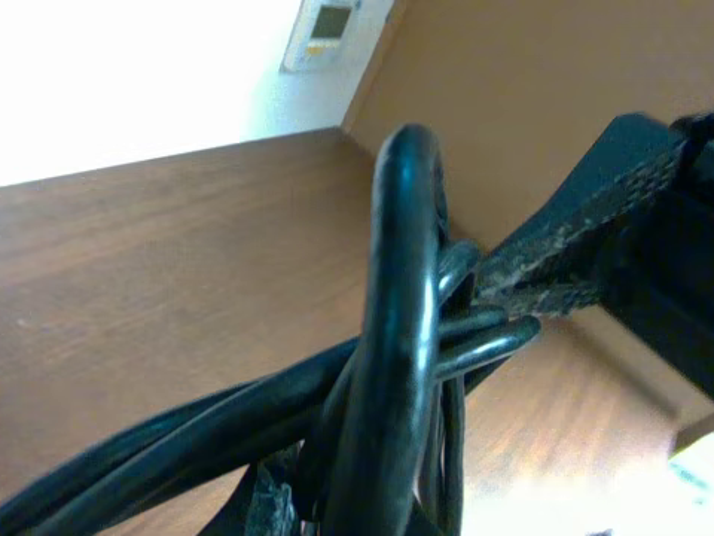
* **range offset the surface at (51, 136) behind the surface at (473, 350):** 46.1 cm
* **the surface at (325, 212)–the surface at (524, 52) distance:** 41.0 cm
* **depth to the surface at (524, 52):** 78.3 cm
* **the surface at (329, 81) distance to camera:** 88.4 cm
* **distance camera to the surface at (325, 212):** 77.5 cm
